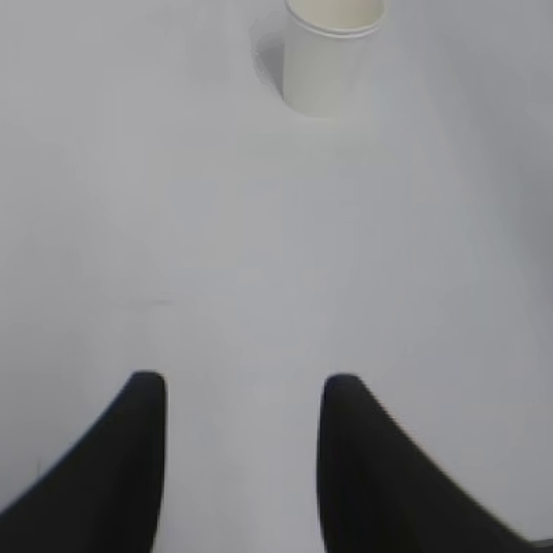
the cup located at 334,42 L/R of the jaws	Right.
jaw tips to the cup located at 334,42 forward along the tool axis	0.370 m.
